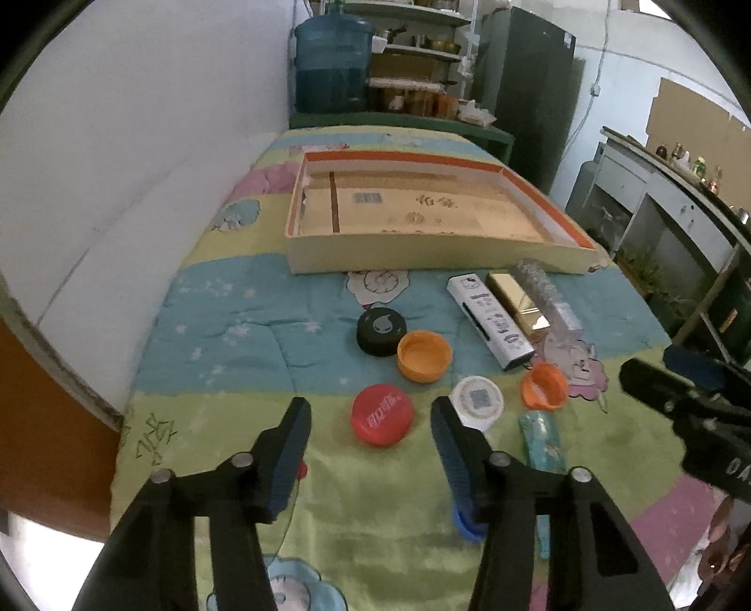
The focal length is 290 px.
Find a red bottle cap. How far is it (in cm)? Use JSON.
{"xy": [383, 420], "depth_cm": 12.9}
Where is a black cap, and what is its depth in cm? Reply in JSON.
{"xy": [381, 331], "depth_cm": 16.5}
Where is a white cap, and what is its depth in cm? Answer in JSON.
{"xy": [478, 401], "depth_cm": 13.8}
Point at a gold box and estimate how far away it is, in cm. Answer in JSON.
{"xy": [514, 301], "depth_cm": 18.3}
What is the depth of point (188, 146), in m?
0.198
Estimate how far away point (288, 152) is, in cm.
43.6
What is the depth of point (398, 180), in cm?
34.1
